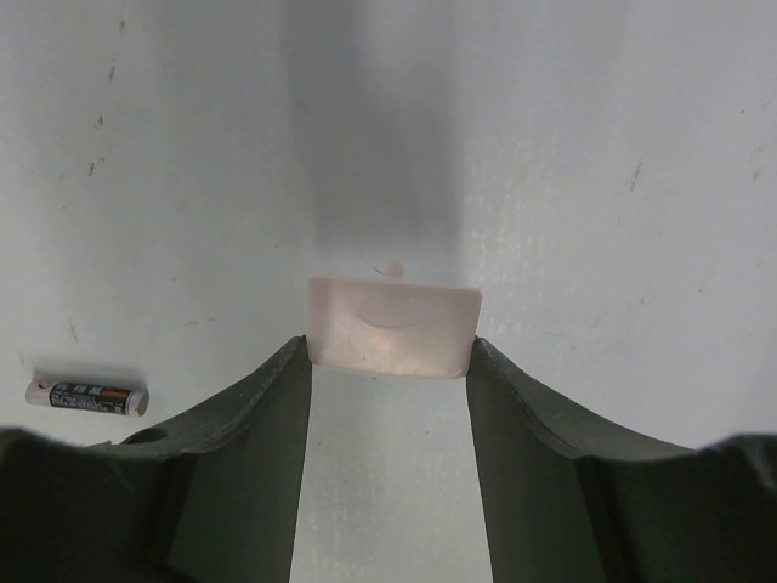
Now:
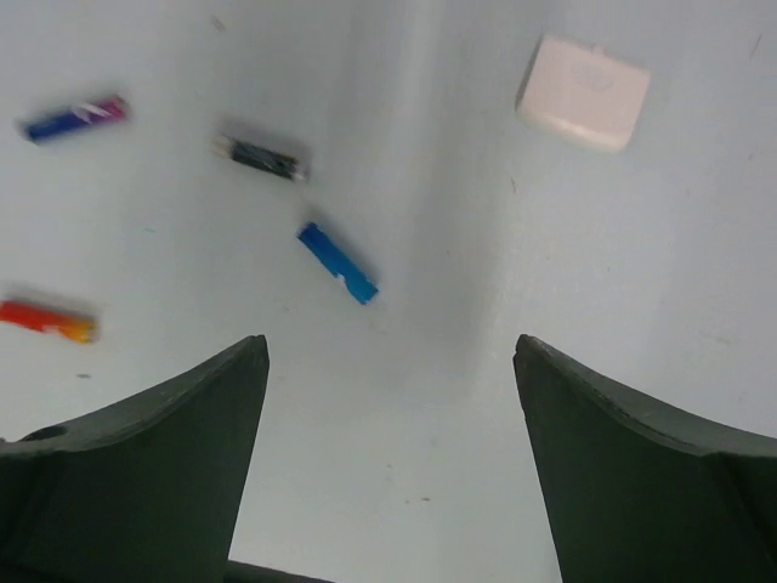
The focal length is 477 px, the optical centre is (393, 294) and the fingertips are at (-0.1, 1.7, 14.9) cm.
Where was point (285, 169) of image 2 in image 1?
[115, 408]
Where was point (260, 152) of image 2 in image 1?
[79, 398]
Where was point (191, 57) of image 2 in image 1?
out of view
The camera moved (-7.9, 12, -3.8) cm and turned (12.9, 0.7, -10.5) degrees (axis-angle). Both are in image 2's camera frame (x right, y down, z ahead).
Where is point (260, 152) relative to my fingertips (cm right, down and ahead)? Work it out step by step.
Match in image 1: (79, 398)
Lens distortion: small
With the camera's turn undone = (79, 398) rotated by (-12.9, -0.7, 10.5) degrees = (25, 453)
Shift in y = 453 - 152 = 301 px
Pixels from centre = 453 - 294 = 159 px
Depth = (focal length * move down - pixels from centre * move ahead) / shift = (477 * 12 - 159 * (-3.8)) / 301 = (5724 - (-604.2)) / 301 = 6328.2 / 301 = 21.0 cm
Right of the camera = (x - centre x) * depth / focal length = (260 - 393) * 21.0 / 477 = -5.9 cm
Down from the camera = (y - centre y) * depth / focal length = (152 - 294) * 21.0 / 477 = -6.3 cm
From the fingertips = (right, down, depth) - fingertips = (-5.9, -6.3, 21.0) - (-0.1, 1.7, 14.9) = (-5.8, -8.0, 6.1) cm
Between the fingers? no
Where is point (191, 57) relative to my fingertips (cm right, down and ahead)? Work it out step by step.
Match in image 1: out of view, so can't triangulate
Estimated depth ~ 20.2 cm
Right of the camera ~ -8.7 cm
Down from the camera ~ -10.2 cm
From the fingertips = (right, down, depth) - fingertips = (-8.7, -10.2, 20.2) - (-0.1, 1.7, 14.9) = (-8.6, -11.9, 5.3) cm
Between the fingers? no
